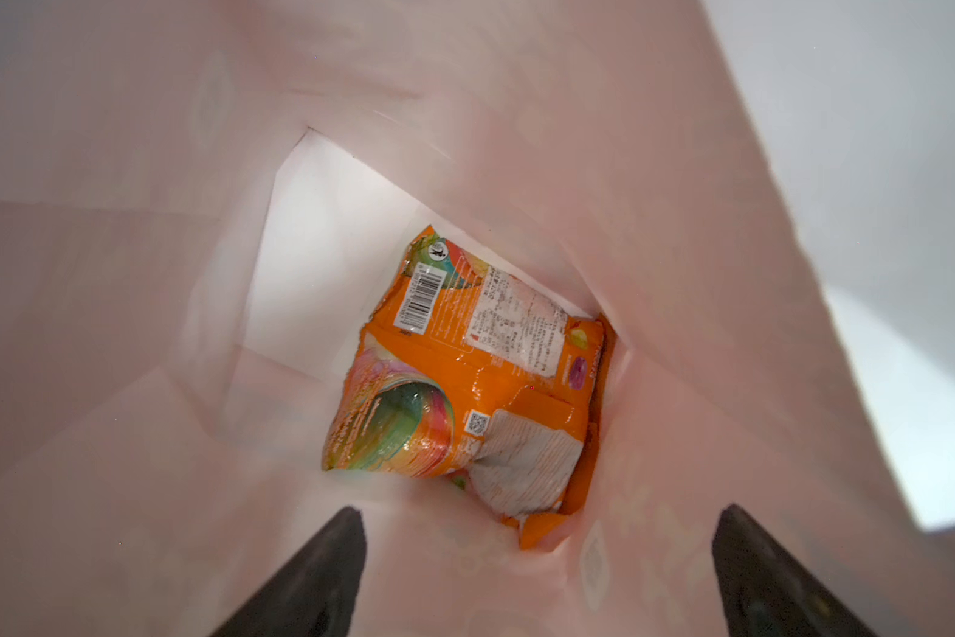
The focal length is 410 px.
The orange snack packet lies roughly 5.2 inches from the fingertips.
